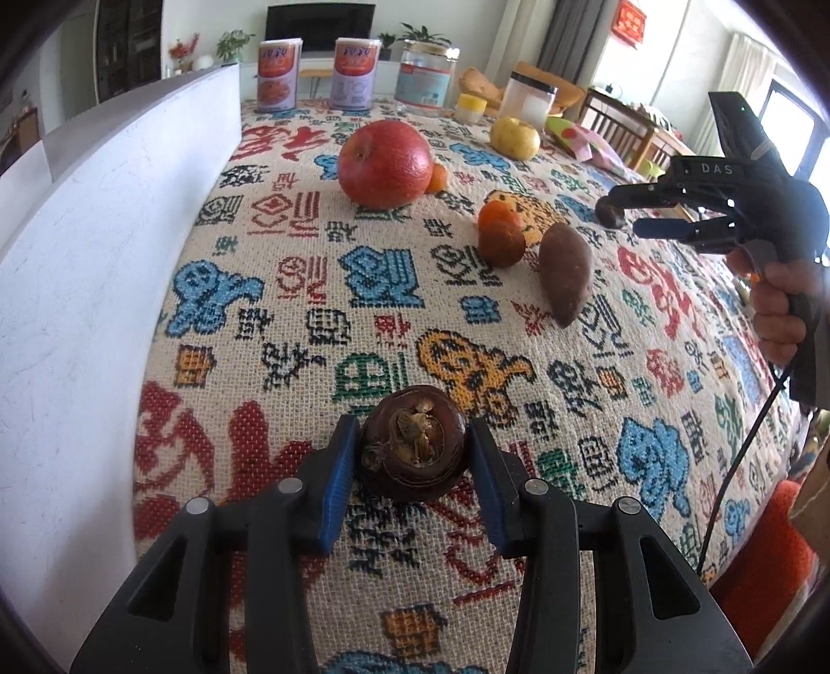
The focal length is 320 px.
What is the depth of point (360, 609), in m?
0.084
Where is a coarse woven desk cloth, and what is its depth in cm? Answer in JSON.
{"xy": [306, 305], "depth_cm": 15.6}
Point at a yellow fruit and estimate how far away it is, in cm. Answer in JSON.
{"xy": [514, 137], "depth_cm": 31.9}
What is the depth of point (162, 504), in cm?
8.7
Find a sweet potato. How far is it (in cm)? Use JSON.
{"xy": [566, 258], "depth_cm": 17.4}
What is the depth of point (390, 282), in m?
0.175
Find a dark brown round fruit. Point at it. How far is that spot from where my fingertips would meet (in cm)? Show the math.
Where the fingertips would meet: at (410, 426), depth ≈ 13.1 cm
Dark brown round fruit: at (410, 454), depth ≈ 10.0 cm
Forward = object depth − fingertip depth = 10.0 − 13.1 = -3.1 cm
Right of the fingertips ≈ 0.0 cm
Down from the fingertips ≈ 0.1 cm
Distance = √(forward² + right² + down²) = √((-3.1)² + 0.0² + 0.1²) = 3.1 cm
